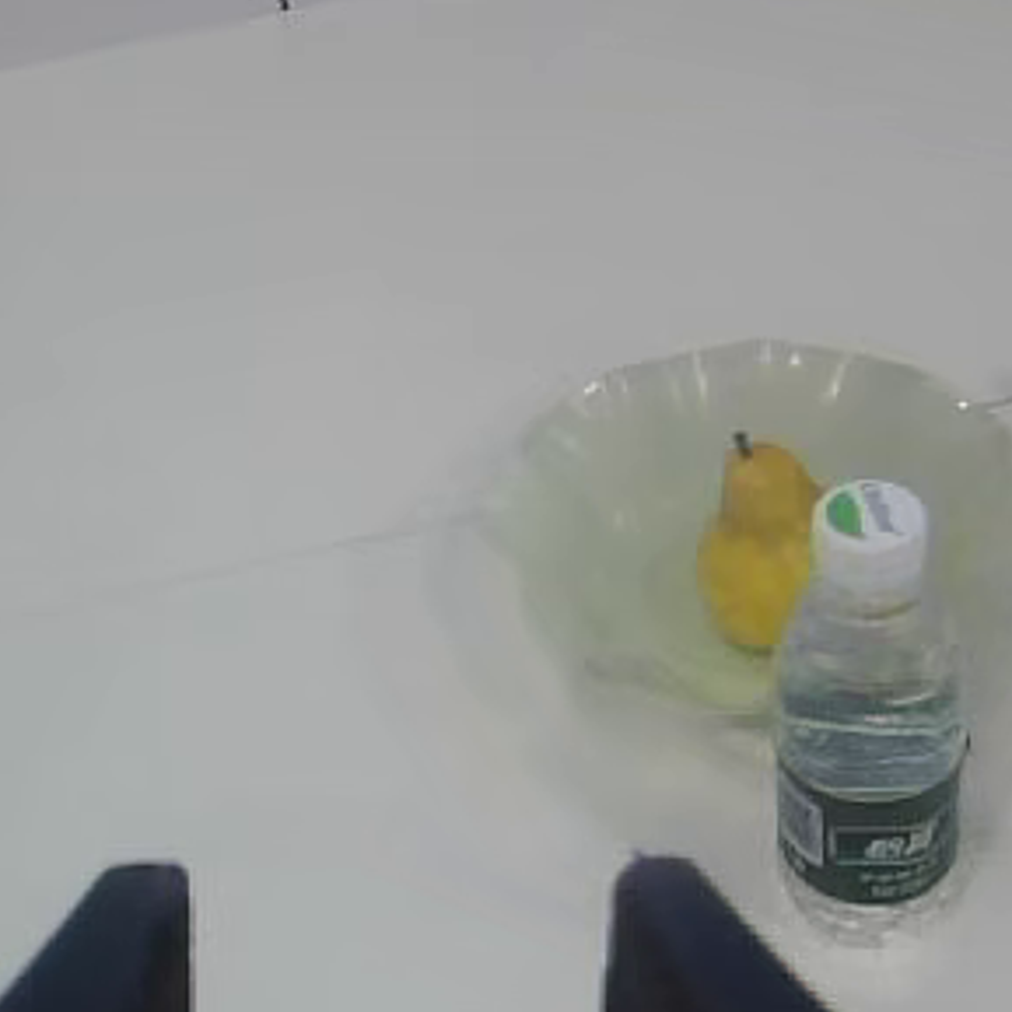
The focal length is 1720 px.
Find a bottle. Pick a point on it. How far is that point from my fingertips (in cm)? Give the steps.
Where the fingertips would meet: pixel (394, 985), depth ≈ 12.0 cm
Bottle: pixel (870, 737), depth ≈ 52.6 cm
Ahead = object depth − fingertip depth = 52.6 − 12.0 = 40.6 cm
Right of the fingertips ≈ 15.2 cm
Down from the fingertips ≈ 3.1 cm
Distance = √(ahead² + right² + down²) = √(40.6² + 15.2² + 3.1²) = 43.5 cm
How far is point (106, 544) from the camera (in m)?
0.834
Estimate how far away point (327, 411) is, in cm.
88.5
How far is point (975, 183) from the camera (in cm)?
93.5
